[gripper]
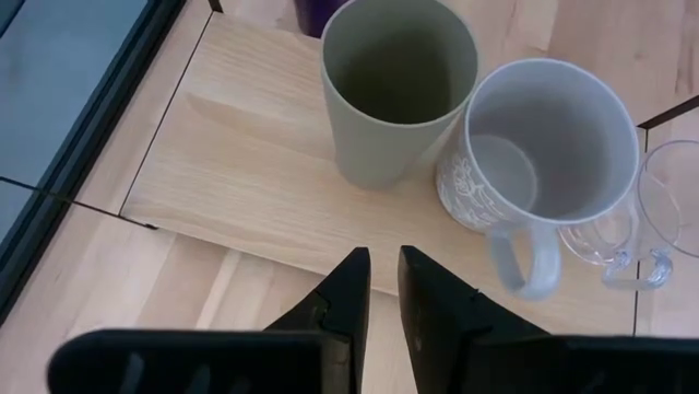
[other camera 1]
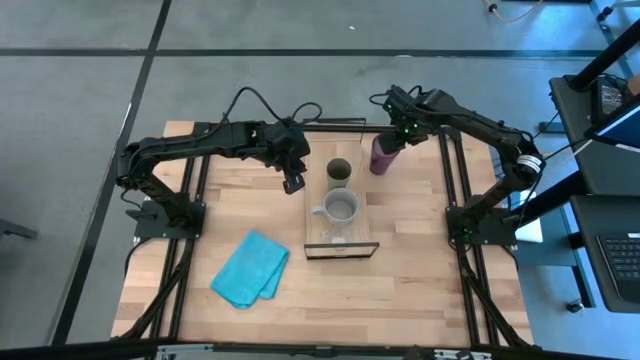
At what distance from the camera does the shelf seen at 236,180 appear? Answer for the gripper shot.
That's 277 millimetres.
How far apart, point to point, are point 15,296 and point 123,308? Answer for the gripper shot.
Close to 87 millimetres.
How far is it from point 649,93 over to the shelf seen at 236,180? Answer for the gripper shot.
approx 430 millimetres
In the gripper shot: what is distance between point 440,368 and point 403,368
Roughly 243 millimetres in a straight line.
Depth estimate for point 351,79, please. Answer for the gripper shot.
207 millimetres or so.
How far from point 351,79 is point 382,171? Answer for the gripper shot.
59 millimetres or so.
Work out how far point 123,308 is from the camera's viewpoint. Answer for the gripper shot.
286 millimetres, roughly.
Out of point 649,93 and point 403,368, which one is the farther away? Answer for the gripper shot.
Point 649,93, it's more distant.
